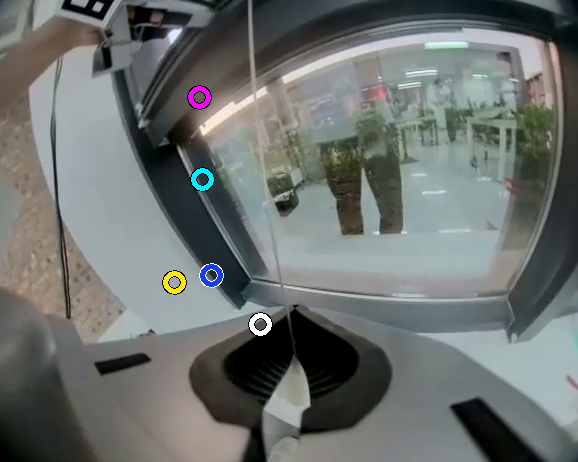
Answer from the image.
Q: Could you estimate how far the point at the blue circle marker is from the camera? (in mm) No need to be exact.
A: about 539 millimetres
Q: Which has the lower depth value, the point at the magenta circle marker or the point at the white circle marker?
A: the point at the white circle marker
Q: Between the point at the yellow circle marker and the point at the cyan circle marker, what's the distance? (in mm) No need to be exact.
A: about 341 millimetres
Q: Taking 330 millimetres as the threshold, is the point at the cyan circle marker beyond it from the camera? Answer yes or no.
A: yes
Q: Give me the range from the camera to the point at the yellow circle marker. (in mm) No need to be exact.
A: about 465 millimetres
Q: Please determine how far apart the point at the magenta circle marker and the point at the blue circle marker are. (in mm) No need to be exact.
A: about 512 millimetres
